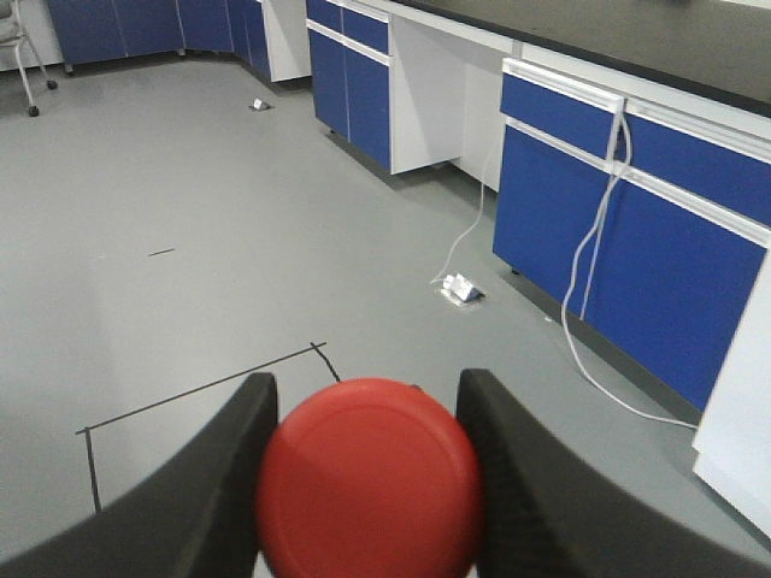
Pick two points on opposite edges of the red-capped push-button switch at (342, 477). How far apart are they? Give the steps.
Actual span ~ 3.6 cm
Opposite edges: (260, 477), (480, 477)
Apparent span = 480 - 260 = 220 px
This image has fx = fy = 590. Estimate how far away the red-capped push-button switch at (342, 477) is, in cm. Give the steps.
Distance = focal length * actual span / apparent span = 590 * 3.6 / 220 = 9.7 cm
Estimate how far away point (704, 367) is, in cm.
127.7
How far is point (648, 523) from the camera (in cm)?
6.9
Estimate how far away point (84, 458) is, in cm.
134.7
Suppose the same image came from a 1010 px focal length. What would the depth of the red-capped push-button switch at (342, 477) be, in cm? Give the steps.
Distance = focal length * actual span / apparent span = 1010 * 3.6 / 220 = 16.5 cm
